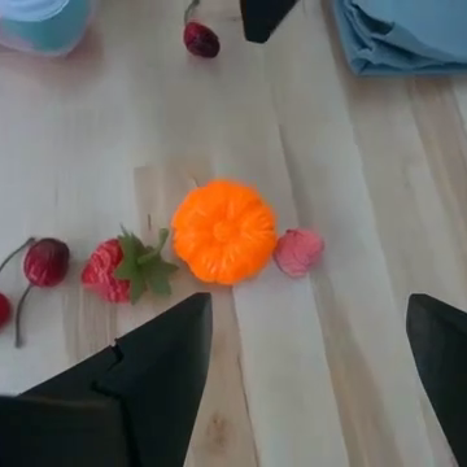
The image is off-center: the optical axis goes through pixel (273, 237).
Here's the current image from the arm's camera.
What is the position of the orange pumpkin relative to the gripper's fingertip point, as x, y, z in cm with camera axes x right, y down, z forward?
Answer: (-3.3, -2.8, 8.9)
